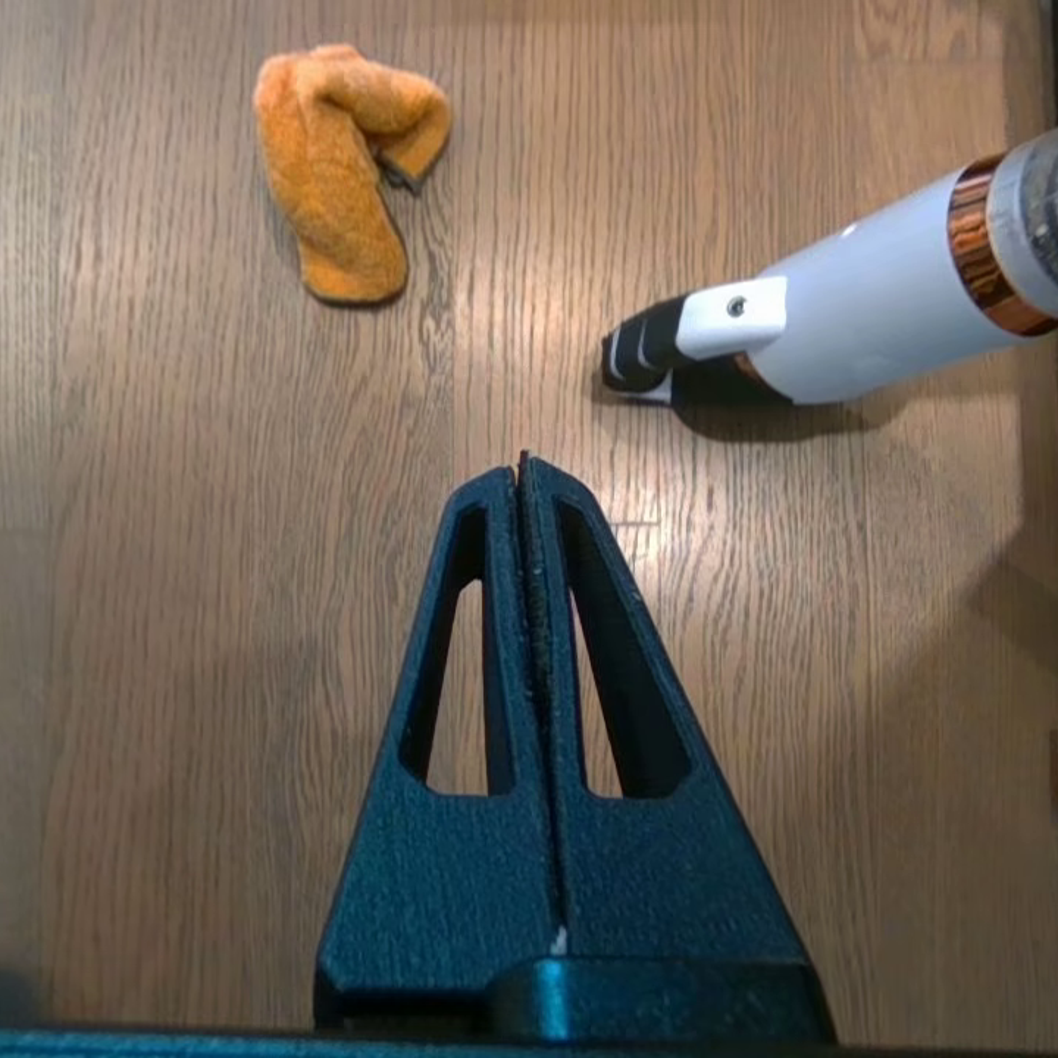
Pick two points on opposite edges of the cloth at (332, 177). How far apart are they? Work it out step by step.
Physical span ≈ 13.2 cm
Endpoints: (302, 280), (367, 58)
Apparent span = √((367 - 302)² + (280 - 58)²) = 231 px
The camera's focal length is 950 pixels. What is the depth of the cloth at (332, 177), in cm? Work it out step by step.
Distance from the camera = focal length · physical span / apparent span = 950 · 13.2 / 231 = 54.3 cm
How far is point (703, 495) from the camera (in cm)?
58.7
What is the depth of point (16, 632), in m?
0.58
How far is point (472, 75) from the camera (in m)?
0.61
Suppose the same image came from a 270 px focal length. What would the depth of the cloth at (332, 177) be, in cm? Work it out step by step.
Distance from the camera = focal length · physical span / apparent span = 270 · 13.2 / 231 = 15.4 cm
